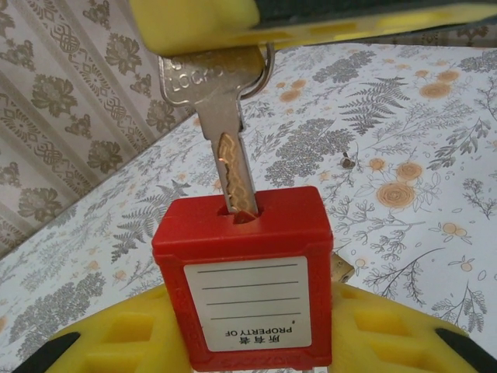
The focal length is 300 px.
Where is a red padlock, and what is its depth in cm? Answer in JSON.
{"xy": [249, 284], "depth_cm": 6.7}
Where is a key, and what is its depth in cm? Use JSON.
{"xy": [207, 81], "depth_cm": 6.5}
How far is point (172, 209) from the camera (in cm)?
7.6
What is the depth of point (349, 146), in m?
0.423
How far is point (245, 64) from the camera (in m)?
0.063
